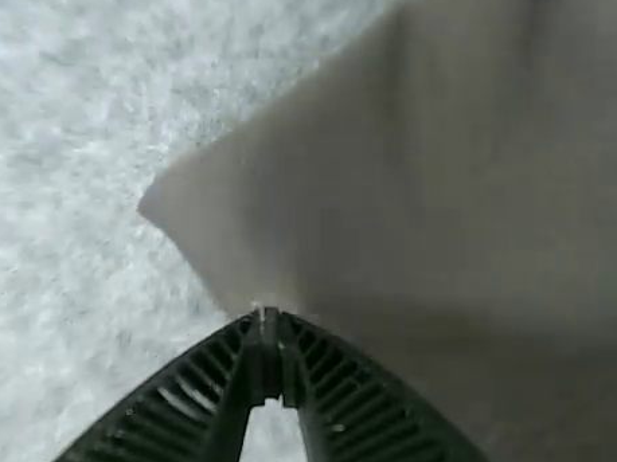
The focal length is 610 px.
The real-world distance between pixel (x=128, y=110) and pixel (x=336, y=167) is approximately 6 centimetres.
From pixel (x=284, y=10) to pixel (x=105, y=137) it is 6 centimetres.
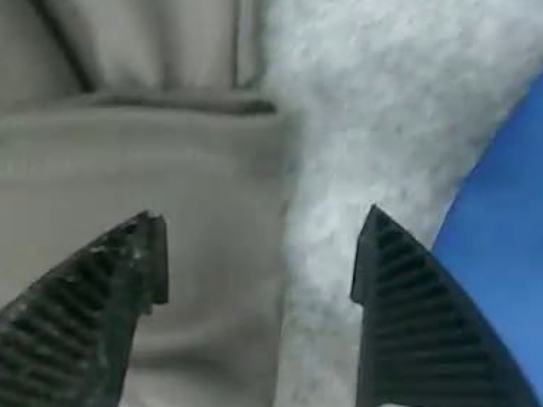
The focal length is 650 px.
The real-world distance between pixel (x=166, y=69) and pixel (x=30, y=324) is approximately 7 centimetres.
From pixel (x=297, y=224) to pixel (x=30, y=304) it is 8 centimetres.
